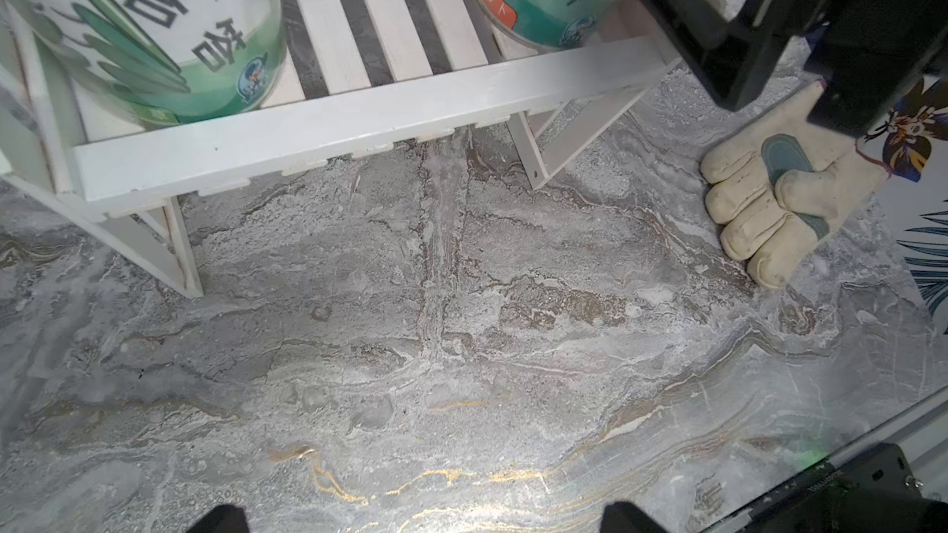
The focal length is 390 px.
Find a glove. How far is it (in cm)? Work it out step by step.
Pixel: (789, 176)
Endpoints: (743, 129), (827, 238)
Apparent size = √((827 - 743)² + (238 - 129)²) = 138 px
Physical size ≈ 13.4 cm
Depth = focal length × physical size / apparent size = 390 × 13.4 / 138 = 37.9 cm
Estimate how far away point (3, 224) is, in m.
0.24
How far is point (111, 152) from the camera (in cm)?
13.3
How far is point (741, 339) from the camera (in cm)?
36.6
